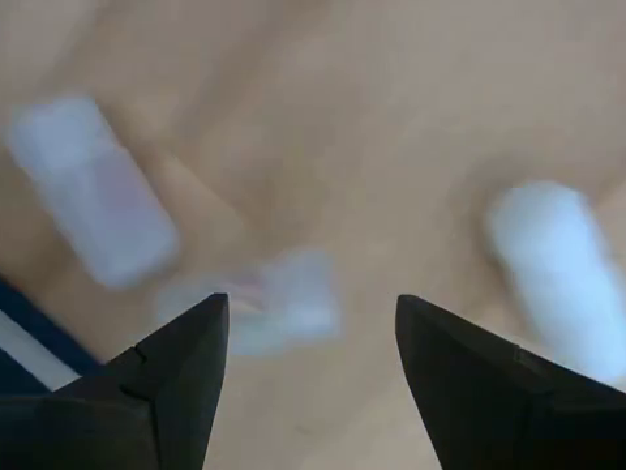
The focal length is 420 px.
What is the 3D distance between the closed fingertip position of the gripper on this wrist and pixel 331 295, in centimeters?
6.4

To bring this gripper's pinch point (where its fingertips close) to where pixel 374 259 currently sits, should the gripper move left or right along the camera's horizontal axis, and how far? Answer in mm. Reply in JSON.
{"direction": "right", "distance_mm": 22}

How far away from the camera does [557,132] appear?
16.0 cm

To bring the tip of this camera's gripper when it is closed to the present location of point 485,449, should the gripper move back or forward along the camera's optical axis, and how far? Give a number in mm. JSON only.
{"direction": "back", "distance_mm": 37}

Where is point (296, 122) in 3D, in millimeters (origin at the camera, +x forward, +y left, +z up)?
(155, 6, 41)

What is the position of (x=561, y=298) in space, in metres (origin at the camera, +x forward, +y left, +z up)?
(0.154, -0.086, -0.022)

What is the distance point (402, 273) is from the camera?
0.563 ft

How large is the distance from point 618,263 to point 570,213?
0.053m

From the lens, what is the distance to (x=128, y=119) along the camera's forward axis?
15.2 centimetres

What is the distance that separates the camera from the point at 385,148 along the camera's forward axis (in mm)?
159

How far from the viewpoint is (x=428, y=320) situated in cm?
9.1

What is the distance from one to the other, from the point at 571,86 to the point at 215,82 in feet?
0.416

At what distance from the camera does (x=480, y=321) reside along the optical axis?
179 millimetres

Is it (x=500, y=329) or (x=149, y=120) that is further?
(x=500, y=329)

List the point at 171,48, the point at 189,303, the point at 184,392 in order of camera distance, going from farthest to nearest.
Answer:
the point at 189,303 → the point at 171,48 → the point at 184,392

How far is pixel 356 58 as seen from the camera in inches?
5.92

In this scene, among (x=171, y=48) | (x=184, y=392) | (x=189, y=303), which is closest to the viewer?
(x=184, y=392)

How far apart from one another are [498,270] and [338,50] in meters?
0.105

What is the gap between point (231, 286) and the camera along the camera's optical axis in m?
0.170

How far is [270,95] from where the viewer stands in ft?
0.499

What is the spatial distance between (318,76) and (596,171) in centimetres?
10.9

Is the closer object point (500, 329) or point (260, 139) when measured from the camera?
point (260, 139)

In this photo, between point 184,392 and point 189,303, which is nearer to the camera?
point 184,392

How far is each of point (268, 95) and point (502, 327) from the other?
13.2 centimetres

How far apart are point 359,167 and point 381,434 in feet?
0.390

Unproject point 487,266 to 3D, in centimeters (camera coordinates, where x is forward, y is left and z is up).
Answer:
(17.2, -6.8, -1.3)

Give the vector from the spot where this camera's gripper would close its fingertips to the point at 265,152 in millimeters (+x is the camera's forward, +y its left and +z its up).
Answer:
(48, 20, 50)
